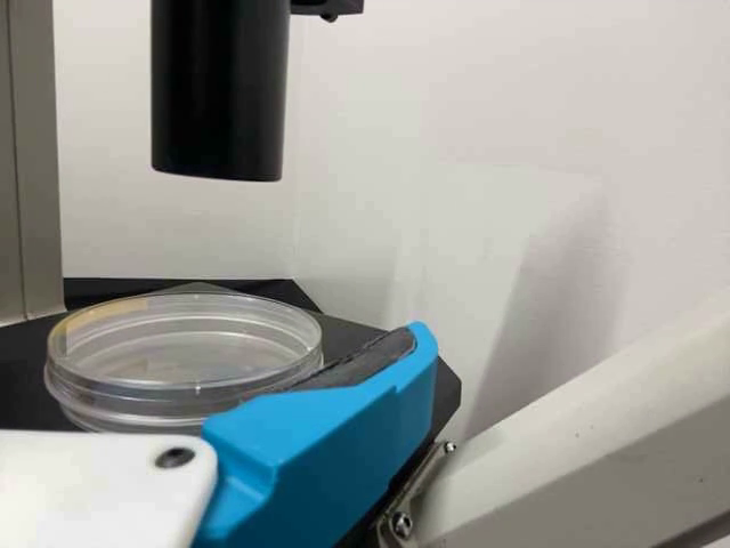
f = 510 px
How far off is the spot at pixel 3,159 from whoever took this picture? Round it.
9 inches
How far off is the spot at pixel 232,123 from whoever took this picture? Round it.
6 inches
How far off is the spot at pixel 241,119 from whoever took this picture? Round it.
6 inches
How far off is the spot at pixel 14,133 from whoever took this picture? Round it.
9 inches
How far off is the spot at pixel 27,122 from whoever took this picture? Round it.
9 inches
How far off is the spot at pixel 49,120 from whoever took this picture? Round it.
10 inches
